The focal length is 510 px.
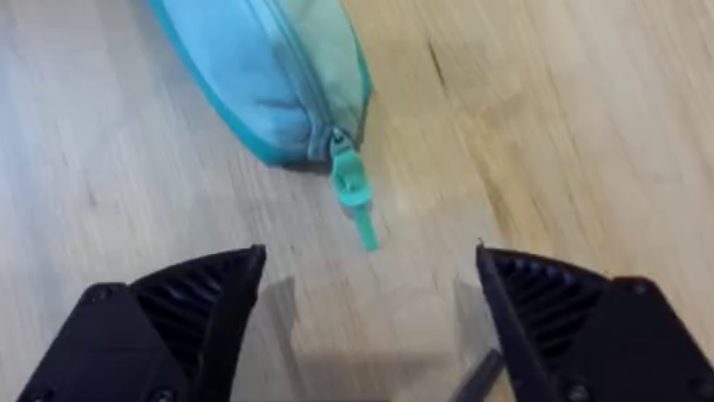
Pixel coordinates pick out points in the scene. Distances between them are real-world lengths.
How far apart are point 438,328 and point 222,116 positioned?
16.4cm

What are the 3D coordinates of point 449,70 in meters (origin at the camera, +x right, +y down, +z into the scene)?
(0.056, -0.079, 0.309)

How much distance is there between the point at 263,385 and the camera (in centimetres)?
26.8

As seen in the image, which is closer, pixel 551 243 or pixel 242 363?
pixel 242 363

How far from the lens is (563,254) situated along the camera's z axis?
29.0cm

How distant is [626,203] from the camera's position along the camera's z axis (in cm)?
29.9

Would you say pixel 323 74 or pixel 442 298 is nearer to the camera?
pixel 323 74

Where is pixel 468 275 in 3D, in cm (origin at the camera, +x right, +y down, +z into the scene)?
(6.3, 4.2, 28.5)

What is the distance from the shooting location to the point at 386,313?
10.97 inches

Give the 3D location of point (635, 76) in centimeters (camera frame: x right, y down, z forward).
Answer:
(17.2, -7.8, 31.5)

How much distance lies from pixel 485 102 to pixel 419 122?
0.138ft

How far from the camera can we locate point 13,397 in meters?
0.26

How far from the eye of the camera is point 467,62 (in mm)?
310

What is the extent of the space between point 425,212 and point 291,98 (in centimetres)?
10.6

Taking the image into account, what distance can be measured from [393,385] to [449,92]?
171 millimetres

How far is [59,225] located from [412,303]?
19.7 cm

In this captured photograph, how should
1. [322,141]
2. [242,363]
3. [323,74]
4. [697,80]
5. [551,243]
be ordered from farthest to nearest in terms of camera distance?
[697,80] > [551,243] > [242,363] > [322,141] > [323,74]

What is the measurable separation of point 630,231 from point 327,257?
17.7 cm

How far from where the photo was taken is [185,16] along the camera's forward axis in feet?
0.84

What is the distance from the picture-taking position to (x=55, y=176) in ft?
0.94

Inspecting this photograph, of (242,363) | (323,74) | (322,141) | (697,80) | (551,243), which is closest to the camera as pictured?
(323,74)

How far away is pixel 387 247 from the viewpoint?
286 millimetres

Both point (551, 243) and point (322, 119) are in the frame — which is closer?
point (322, 119)
